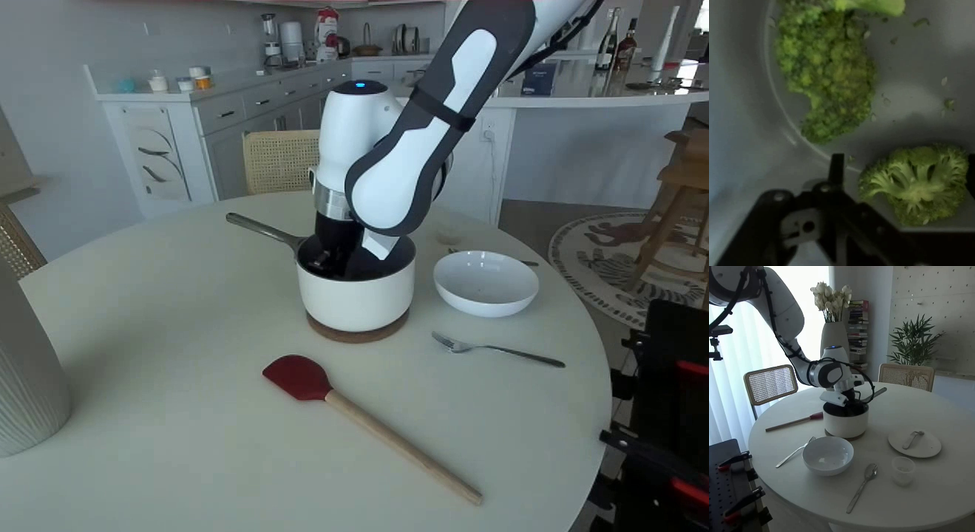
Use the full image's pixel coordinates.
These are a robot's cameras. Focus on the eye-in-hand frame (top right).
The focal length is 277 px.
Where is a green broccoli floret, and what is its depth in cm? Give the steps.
Position in the image: (919, 185)
Edges: (859, 193), (966, 179)
Span in pixels = √((966 - 859)² + (193 - 179)²) = 108 px
Actual span ≈ 6.6 cm
Distance from the camera = focal length · actual span / span in pixels = 277 · 6.6 / 108 = 16.9 cm
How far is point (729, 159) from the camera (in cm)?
13.9
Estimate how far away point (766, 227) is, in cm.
9.4
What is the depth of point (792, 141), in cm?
18.0
